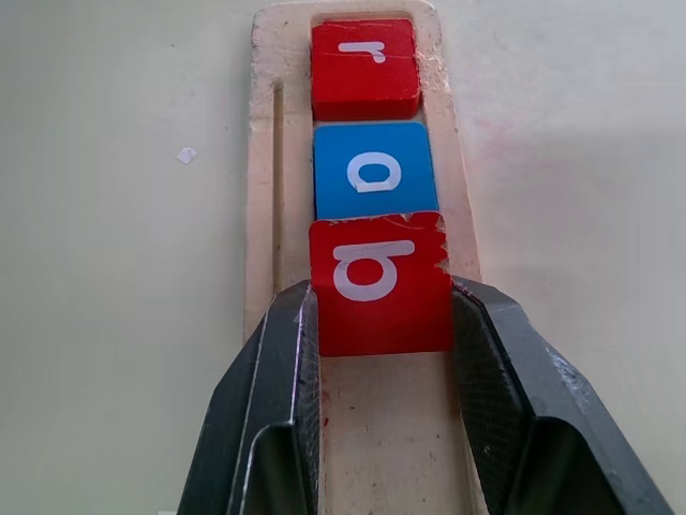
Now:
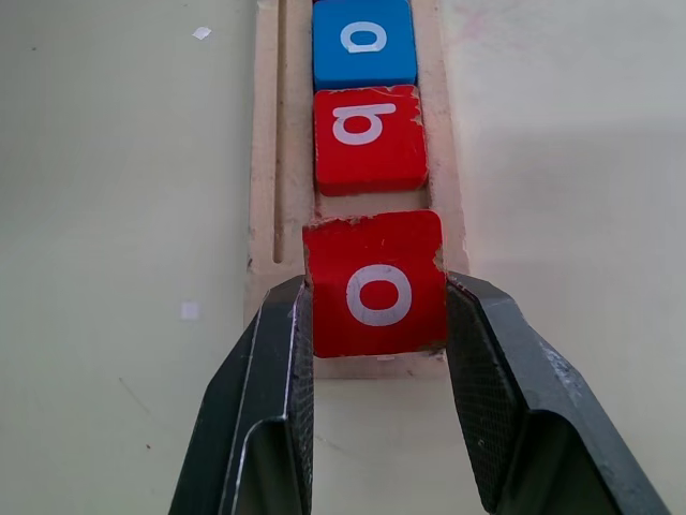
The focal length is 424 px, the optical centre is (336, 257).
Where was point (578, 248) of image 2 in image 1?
[634, 428]
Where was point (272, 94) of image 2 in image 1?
[268, 238]
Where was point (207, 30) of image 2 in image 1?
[192, 152]
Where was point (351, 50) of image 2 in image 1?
[359, 189]
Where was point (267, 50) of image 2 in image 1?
[261, 182]
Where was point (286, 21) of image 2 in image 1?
[283, 144]
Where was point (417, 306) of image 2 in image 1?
moved
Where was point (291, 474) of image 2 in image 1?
on the gripper
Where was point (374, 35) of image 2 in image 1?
[387, 170]
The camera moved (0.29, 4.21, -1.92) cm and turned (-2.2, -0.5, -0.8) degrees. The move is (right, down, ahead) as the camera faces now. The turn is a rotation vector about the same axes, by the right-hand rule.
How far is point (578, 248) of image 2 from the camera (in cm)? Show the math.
Match in image 1: (634, 428)
Lens distortion: small
With the camera's turn undone = (634, 428) rotated by (2.2, 0.5, 0.8) degrees = (633, 414)
Shift in y = 414 − 248 = 166 px
Pixels from centre = 414 − 257 = 157 px
Depth = (focal length × move down − pixels from centre × move ahead) / shift = (424 × 4.21 − 157 × (-1.92)) / 166 = (1785.04 − (-301.44)) / 166 = 2086.48 / 166 = 12.6 cm
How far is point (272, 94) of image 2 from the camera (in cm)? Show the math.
Match in image 1: (268, 238)
Lens distortion: small
With the camera's turn undone = (268, 238) rotated by (2.2, 0.5, 0.8) degrees = (272, 221)
Shift in y = 221 − 94 = 127 px
Pixels from centre = 221 − 257 = -36 px
Depth = (focal length × move down − pixels from centre × move ahead) / shift = (424 × 4.21 − (-36) × (-1.92)) / 127 = (1785.04 − 69.12) / 127 = 1715.92 / 127 = 13.5 cm
